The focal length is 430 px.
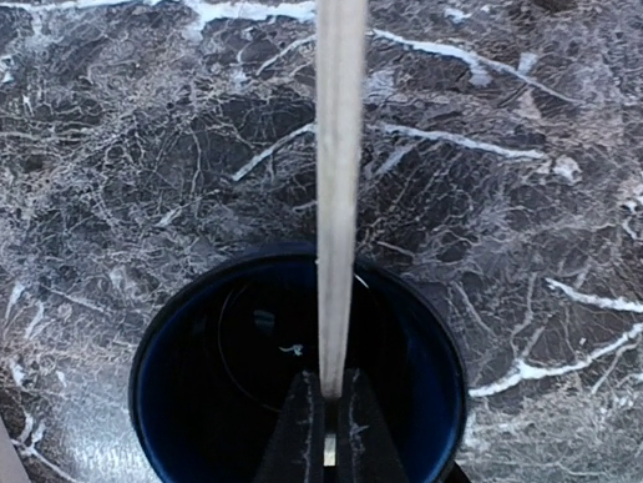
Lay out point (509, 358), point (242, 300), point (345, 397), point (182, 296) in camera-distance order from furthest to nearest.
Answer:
point (509, 358) → point (242, 300) → point (182, 296) → point (345, 397)

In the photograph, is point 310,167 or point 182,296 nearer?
point 182,296

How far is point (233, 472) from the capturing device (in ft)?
0.402

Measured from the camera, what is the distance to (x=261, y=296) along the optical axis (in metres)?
0.172

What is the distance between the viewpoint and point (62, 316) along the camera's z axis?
0.181 metres

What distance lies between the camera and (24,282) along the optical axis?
0.179 m

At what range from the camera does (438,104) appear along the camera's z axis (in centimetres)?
18.2

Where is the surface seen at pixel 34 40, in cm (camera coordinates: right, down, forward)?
(-15.1, -10.3, 17.1)

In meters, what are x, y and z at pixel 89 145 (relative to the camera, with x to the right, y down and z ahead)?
(-0.109, -0.044, 0.177)

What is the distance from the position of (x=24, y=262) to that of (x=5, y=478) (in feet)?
0.410

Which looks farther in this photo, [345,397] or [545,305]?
[545,305]

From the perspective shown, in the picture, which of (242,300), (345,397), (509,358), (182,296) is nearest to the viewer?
(345,397)

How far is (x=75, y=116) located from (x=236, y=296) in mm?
117

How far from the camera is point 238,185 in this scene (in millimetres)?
181

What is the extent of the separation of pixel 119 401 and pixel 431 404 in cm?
15.0

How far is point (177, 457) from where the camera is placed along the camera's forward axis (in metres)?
0.111

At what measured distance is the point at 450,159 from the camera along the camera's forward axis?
0.184 metres

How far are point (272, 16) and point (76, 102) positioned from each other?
0.335 ft

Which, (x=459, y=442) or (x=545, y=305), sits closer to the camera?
(x=459, y=442)

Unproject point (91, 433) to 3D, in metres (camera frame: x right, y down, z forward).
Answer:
(-0.119, 0.101, 0.186)

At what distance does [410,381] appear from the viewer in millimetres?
147

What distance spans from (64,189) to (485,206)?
19.8 centimetres

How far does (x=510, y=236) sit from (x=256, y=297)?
11.9cm
